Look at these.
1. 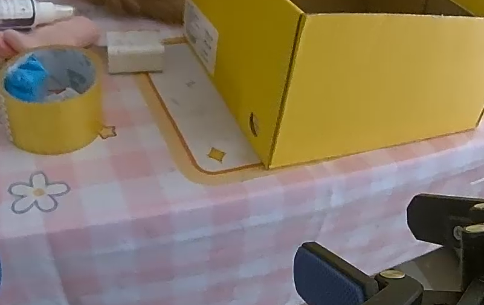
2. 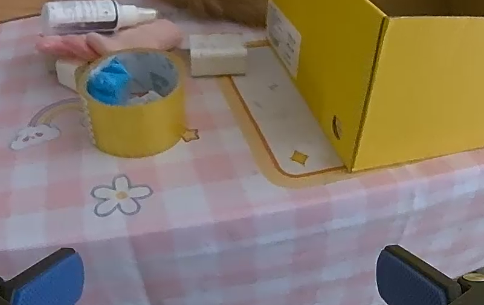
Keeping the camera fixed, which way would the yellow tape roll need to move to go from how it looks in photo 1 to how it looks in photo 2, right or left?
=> right
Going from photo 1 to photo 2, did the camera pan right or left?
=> left
